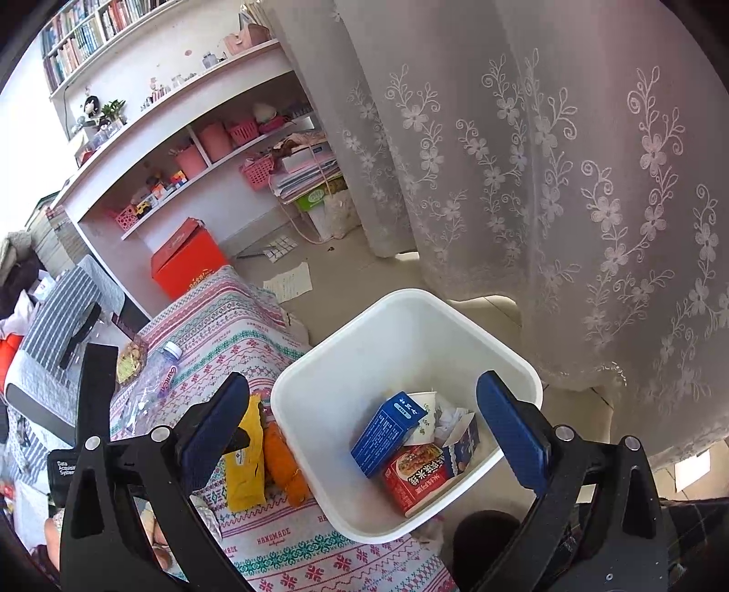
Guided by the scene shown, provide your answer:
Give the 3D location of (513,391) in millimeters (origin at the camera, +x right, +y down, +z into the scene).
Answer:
(142, 90, 231)

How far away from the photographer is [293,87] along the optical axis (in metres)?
0.84

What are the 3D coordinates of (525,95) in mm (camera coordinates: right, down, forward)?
(155, -195, 185)

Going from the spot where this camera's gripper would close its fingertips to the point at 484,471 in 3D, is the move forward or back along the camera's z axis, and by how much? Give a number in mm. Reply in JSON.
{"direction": "forward", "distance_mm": 40}

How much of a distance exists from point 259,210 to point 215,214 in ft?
0.69

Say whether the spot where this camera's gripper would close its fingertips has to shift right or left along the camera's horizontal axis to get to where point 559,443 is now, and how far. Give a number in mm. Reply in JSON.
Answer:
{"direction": "right", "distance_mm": 52}

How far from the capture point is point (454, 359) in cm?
32.8

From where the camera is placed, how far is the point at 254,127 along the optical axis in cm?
86.9

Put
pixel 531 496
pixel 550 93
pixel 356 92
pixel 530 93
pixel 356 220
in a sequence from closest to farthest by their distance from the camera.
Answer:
pixel 550 93, pixel 530 93, pixel 531 496, pixel 356 92, pixel 356 220

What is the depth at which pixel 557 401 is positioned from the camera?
0.39 meters

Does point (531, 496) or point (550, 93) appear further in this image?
point (531, 496)

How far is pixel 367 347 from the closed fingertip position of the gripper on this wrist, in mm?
219

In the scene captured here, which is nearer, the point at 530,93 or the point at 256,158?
the point at 530,93

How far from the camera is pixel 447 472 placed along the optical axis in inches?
12.49

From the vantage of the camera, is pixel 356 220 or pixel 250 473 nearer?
pixel 250 473

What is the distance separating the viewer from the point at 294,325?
662mm

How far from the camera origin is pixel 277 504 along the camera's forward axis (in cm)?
19.8

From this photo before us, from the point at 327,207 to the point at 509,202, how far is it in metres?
0.64

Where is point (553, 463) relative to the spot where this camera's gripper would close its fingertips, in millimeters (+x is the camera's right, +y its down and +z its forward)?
(49, 8, -77)

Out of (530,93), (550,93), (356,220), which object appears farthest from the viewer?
(356,220)

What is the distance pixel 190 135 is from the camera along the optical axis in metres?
0.78

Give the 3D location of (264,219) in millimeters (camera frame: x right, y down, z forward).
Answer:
(-474, -372, 1239)

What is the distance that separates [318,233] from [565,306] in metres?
0.88

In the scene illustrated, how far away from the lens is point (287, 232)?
1199 mm

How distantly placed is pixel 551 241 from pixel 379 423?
1.037 feet

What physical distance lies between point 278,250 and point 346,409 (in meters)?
0.86

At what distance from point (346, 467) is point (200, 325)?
1.116 ft
